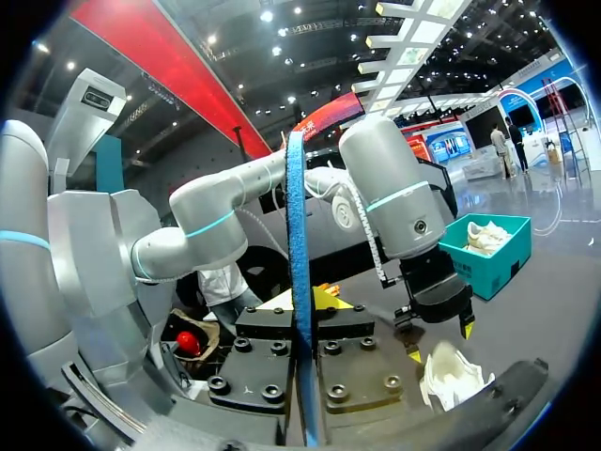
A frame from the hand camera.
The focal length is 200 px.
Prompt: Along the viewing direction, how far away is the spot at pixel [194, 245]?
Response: About 0.34 m from the camera.

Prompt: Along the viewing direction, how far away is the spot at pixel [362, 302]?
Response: About 0.70 m from the camera.

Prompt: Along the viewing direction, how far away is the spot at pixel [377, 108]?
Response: About 6.89 m from the camera.

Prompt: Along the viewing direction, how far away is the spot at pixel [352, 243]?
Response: About 2.61 m from the camera.

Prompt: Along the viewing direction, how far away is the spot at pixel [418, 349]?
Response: About 0.34 m from the camera.

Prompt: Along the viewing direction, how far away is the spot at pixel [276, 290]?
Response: About 2.70 m from the camera.

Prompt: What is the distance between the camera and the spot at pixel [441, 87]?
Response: Depth: 5.80 m.

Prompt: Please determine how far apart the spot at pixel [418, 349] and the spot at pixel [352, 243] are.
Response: Best guess: 2.30 m.

